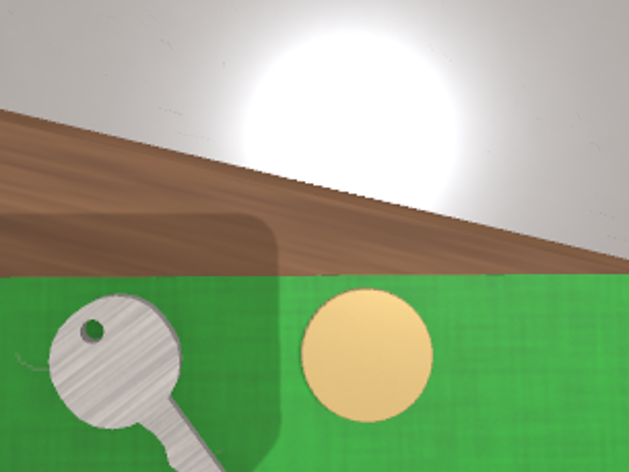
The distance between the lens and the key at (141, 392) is 0.13 metres.
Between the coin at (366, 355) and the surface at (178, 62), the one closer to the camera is the coin at (366, 355).
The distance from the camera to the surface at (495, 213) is 1.02 metres.
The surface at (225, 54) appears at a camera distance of 0.98 metres.
